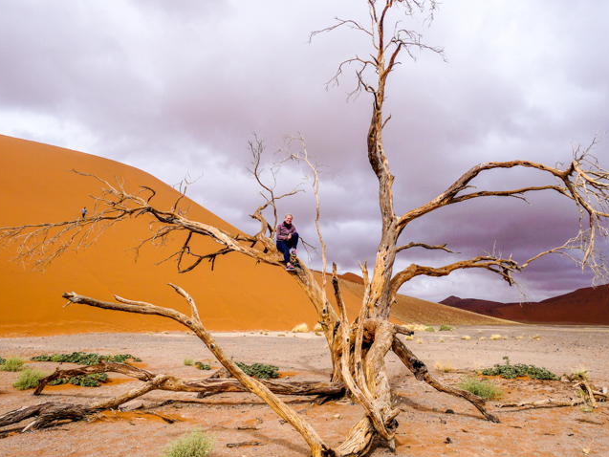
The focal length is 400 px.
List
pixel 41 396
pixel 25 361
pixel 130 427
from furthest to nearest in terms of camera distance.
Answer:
pixel 25 361 → pixel 41 396 → pixel 130 427

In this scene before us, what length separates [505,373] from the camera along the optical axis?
33.2ft

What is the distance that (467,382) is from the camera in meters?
8.09

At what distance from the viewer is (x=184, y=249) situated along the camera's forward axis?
29.3 feet

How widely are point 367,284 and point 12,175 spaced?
138 feet

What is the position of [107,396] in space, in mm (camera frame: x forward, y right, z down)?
(8089, -3843, 3297)

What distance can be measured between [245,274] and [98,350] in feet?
91.4

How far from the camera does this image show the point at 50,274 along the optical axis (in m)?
27.3

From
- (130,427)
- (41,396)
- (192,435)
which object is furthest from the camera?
(41,396)

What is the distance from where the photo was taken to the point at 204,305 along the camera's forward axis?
32203 mm

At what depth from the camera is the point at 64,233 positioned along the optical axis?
24.9ft

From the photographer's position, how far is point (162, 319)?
28.8 m

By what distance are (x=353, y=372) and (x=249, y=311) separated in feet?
98.7

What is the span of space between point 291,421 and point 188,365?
802cm

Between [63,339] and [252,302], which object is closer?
[63,339]

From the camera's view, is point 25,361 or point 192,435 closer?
point 192,435

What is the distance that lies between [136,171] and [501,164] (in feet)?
190

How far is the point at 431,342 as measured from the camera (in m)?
20.3

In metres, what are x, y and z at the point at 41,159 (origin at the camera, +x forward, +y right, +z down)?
(43.64, -27.85, -7.41)

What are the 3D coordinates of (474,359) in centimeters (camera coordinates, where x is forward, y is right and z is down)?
(1371, 603, 460)

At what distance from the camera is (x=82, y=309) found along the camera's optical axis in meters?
25.9

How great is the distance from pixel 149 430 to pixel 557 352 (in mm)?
16826

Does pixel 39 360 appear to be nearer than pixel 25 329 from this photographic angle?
Yes
